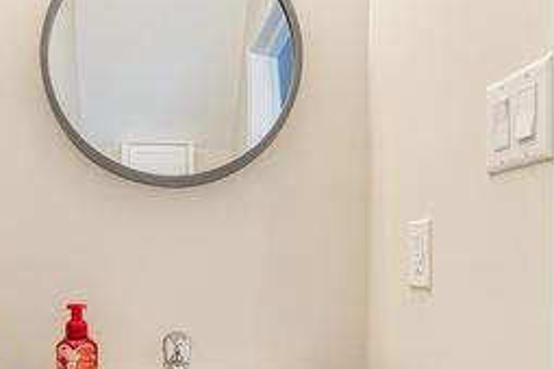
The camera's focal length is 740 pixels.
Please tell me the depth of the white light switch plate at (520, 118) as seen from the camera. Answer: Approximately 0.9 m.
